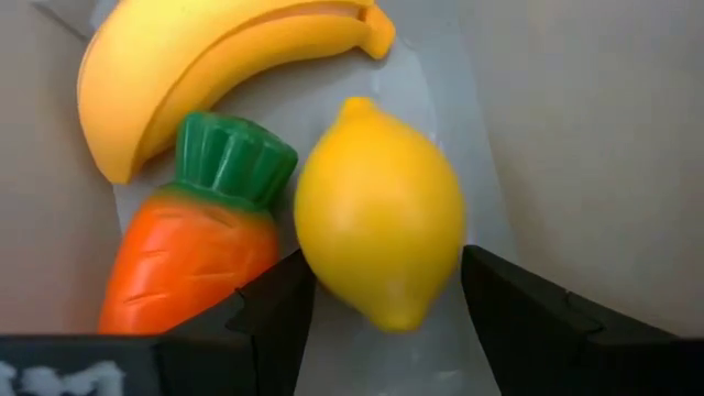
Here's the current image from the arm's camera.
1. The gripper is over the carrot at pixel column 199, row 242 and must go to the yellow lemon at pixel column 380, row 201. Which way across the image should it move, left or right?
Right
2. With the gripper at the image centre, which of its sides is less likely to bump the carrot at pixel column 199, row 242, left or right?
Right
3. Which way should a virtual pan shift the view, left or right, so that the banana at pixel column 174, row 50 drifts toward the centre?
Left
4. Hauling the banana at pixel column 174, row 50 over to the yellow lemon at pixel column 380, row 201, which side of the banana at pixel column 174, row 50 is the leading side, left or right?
Right
